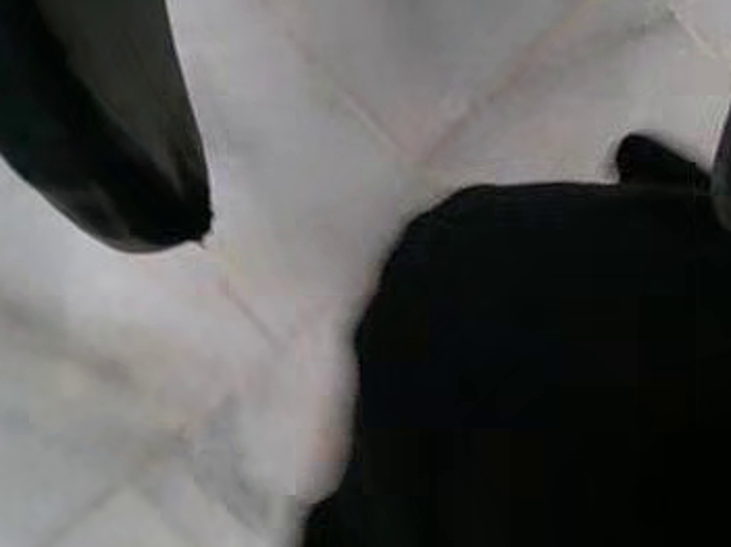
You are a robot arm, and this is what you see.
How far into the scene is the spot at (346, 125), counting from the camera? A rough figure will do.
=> The spot at (346, 125) sits about 67 centimeters away.
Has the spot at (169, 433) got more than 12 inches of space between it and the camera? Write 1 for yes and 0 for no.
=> 1
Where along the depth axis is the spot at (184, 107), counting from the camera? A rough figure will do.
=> The camera is 10 centimeters from the spot at (184, 107).
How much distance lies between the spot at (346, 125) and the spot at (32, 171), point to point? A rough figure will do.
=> About 60 centimeters apart.
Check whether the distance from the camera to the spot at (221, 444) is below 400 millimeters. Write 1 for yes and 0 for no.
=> 0
